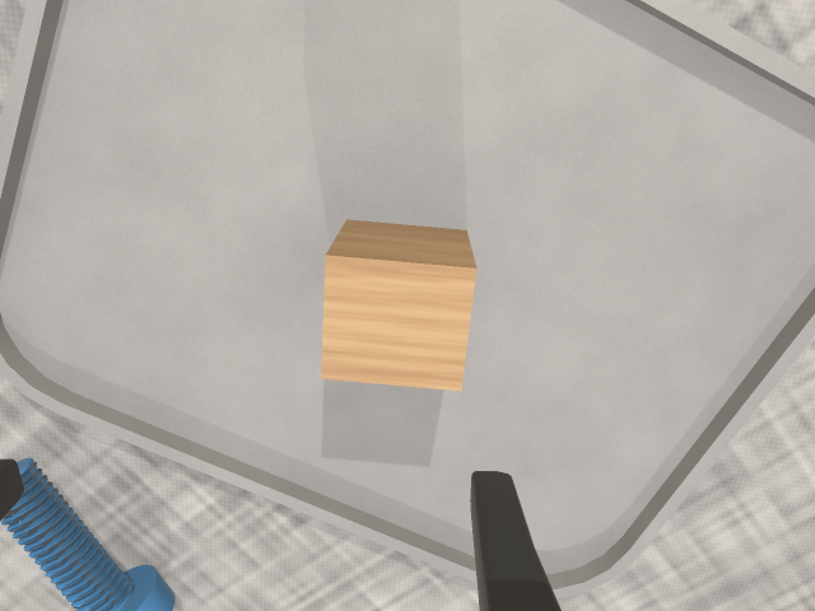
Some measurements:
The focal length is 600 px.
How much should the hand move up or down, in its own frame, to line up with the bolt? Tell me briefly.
106 millimeters down relative to the gripper axis.

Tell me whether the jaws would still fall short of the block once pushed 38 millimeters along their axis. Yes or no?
yes

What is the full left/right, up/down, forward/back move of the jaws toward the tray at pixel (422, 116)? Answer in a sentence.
Travel 25 millimeters to the right, 46 millimeters up and 116 millimeters forward.

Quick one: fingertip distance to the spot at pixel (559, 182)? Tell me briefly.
The spot at pixel (559, 182) is 137 millimeters away.

